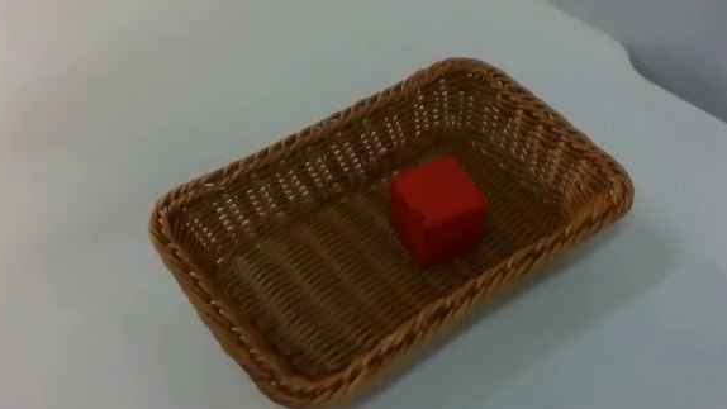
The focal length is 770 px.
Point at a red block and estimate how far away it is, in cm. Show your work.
Location: (437, 204)
Opposite edges: (418, 167), (458, 254)
Apparent size = √((458 - 418)² + (254 - 167)²) = 96 px
Actual size ≈ 6.7 cm
Distance from the camera = focal length × actual size / apparent size = 770 × 6.7 / 96 = 53.7 cm
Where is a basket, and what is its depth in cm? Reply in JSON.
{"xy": [279, 243], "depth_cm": 55.6}
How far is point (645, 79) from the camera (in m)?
0.689
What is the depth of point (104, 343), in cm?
52.1
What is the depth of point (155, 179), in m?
0.614
